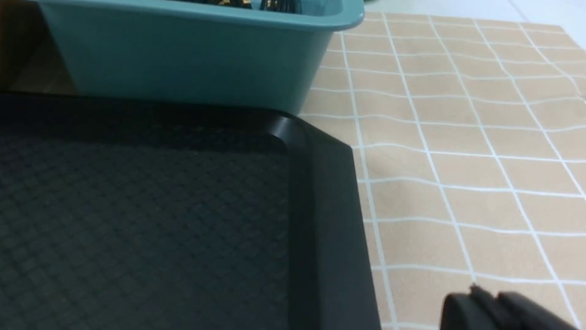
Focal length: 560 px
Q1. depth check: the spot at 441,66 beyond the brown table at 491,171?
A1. yes

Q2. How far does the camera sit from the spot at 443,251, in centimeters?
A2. 33.4

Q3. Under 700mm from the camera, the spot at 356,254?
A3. yes

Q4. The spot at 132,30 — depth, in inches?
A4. 14.2

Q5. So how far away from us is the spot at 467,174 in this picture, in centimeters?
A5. 39.5

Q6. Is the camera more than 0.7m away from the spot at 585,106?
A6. no

